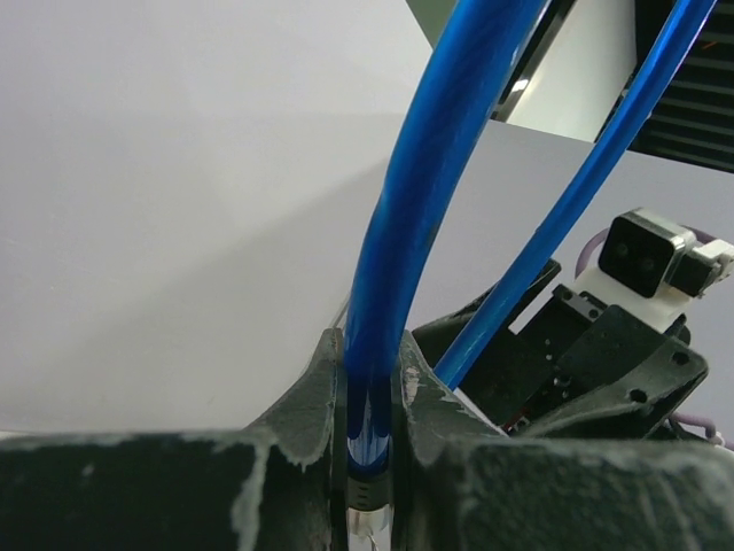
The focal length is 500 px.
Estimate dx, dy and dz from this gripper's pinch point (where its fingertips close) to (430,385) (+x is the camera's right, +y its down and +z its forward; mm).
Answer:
(11, 3, -50)

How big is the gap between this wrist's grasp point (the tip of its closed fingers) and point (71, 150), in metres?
0.638

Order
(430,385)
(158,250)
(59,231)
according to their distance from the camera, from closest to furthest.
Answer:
(430,385) < (59,231) < (158,250)

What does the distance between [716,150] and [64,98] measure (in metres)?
3.883

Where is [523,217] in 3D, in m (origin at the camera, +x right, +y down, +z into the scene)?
(0.332, -0.123, 1.042)

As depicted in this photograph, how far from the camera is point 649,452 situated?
34 millimetres

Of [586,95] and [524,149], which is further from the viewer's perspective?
[586,95]

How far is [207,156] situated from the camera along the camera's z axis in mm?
770

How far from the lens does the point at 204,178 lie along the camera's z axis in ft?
2.567

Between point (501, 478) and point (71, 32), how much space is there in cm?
72.1

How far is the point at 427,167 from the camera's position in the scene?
0.097 metres

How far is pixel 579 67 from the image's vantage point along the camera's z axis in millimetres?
2736

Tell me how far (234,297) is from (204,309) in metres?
0.060

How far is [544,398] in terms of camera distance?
0.273 metres

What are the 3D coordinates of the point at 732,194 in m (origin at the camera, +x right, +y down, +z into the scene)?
(0.662, -0.147, 0.874)

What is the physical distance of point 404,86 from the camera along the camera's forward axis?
1.039m

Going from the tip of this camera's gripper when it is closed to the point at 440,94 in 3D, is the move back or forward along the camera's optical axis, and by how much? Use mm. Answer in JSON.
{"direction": "back", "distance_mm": 56}

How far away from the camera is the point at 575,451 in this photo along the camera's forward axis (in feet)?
0.112

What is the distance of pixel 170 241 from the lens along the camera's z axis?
0.780 metres

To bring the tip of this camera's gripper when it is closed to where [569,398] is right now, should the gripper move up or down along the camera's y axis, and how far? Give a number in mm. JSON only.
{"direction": "down", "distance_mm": 49}

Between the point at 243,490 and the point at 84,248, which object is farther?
the point at 84,248

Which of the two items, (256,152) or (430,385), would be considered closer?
(430,385)

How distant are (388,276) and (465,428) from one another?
4.0 centimetres

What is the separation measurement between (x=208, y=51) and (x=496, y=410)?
0.659m

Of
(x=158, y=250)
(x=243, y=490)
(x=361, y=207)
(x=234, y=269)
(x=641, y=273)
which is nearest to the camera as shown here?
(x=243, y=490)

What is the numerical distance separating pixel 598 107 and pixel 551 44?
2.926ft

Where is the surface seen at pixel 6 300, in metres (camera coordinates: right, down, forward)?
(-0.462, 0.032, 0.641)
